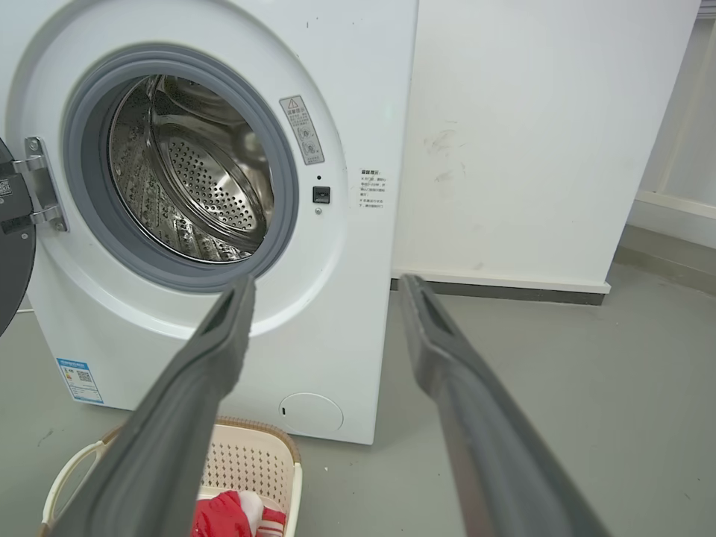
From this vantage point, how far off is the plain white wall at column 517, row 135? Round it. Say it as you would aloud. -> Thirty-eight inches
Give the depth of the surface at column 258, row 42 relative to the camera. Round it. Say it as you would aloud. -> Sixteen inches
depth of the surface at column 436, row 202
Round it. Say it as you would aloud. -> Forty-two inches
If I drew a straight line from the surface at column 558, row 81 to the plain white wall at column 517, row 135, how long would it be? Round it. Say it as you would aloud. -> Six inches
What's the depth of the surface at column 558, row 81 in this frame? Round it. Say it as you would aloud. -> Thirty-six inches
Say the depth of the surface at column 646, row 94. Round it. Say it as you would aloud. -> Thirty-six inches
